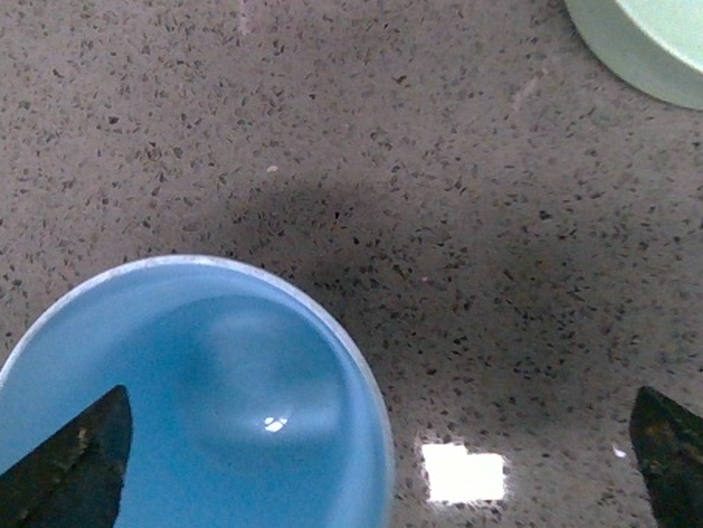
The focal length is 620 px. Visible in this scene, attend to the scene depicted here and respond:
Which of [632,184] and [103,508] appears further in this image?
[632,184]

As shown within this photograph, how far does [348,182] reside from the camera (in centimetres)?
19.3

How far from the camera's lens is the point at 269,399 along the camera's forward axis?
0.617 feet

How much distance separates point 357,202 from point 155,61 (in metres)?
0.080

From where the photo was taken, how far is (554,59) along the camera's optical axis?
0.195m

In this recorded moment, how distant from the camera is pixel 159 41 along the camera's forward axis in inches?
7.76

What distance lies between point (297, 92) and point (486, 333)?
0.312 ft

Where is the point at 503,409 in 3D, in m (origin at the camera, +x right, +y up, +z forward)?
(0.045, -0.043, 0.187)

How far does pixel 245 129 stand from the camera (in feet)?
0.638

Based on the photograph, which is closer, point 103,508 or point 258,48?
point 103,508

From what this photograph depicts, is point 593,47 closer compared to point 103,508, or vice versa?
point 103,508

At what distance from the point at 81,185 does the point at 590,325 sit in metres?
0.164

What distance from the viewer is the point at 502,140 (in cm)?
19.3

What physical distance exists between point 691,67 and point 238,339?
5.50 inches

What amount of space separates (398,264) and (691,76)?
90mm

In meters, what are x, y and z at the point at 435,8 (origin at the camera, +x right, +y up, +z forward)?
(0.026, 0.081, 0.197)

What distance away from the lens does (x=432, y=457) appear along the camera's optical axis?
0.611 ft

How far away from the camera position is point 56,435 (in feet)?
0.271

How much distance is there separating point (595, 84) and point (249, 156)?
4.31 inches

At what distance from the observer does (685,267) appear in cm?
19.0

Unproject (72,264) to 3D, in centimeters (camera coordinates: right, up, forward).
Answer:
(-8.9, 0.0, 19.2)
